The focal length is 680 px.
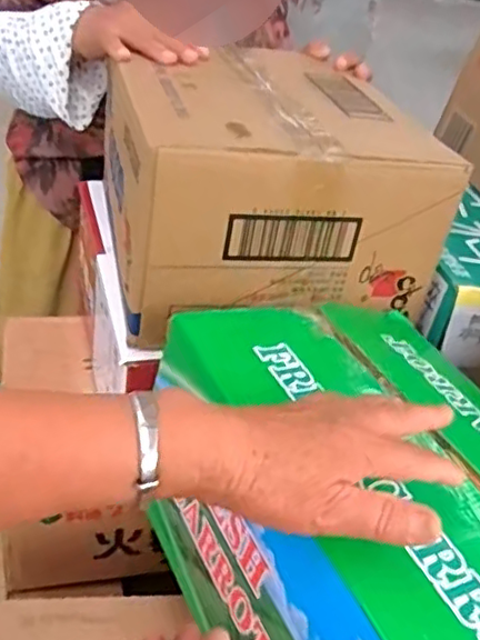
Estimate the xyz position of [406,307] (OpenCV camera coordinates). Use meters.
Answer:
(0.167, -0.013, 0.681)

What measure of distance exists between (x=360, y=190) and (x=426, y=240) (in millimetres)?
95

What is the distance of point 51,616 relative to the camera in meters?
0.58

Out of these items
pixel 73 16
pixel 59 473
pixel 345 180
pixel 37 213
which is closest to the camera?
pixel 59 473

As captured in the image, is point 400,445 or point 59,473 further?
point 400,445

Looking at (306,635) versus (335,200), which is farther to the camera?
(335,200)

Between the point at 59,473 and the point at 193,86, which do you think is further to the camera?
the point at 193,86

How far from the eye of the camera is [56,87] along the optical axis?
837 mm

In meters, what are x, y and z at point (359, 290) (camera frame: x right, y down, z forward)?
(0.115, -0.028, 0.650)

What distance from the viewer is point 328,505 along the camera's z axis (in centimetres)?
32.5

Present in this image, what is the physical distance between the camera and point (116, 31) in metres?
0.76

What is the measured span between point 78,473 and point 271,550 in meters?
0.17

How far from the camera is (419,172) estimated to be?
23.30 inches

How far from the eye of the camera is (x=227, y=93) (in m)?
0.66

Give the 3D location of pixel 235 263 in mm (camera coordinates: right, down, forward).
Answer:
(-4, -49, 597)

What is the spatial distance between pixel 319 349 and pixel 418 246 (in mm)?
179

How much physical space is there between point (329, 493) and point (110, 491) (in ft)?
0.34

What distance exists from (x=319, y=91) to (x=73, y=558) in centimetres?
59.4

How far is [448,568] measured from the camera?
14.40 inches

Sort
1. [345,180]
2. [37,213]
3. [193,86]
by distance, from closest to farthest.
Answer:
[345,180]
[193,86]
[37,213]

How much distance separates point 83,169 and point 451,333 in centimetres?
62.4

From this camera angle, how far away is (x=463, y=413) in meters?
0.51

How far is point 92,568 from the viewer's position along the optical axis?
765 millimetres
